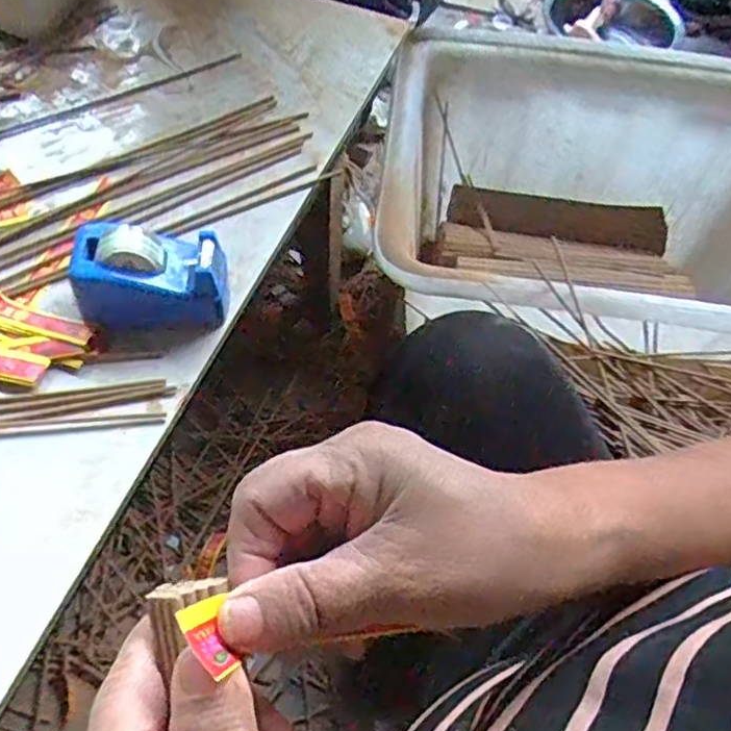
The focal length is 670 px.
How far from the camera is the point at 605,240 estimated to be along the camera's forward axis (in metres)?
0.96

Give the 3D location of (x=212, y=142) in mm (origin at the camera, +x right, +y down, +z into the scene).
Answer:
(-133, -194, 582)

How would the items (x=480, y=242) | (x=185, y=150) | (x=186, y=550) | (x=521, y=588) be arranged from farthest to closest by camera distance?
(x=480, y=242), (x=186, y=550), (x=185, y=150), (x=521, y=588)

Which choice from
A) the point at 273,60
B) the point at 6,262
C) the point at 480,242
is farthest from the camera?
the point at 480,242

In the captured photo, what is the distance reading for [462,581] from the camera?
195 millimetres

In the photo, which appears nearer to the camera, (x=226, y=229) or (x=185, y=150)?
(x=226, y=229)

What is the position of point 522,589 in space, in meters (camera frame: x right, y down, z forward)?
(0.047, 0.067, 0.203)

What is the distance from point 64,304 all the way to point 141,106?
22.7 centimetres

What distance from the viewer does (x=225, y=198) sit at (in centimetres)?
54.1

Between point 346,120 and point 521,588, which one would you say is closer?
point 521,588

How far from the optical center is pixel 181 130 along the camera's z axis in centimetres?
58.6

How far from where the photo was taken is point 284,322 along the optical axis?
979 mm

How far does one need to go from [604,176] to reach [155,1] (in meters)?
0.67

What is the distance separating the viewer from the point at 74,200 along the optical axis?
20.69 inches

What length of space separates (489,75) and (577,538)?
819 mm

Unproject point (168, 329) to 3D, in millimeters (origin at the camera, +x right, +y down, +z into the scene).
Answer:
(-134, -24, 450)

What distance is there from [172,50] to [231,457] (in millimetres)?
486

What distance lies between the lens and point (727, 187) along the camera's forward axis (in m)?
1.00

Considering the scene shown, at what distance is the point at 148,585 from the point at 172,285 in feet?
1.57

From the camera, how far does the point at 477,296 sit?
0.67 m

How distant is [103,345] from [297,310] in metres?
0.55

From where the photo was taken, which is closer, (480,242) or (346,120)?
(346,120)

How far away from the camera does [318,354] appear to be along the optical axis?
959mm
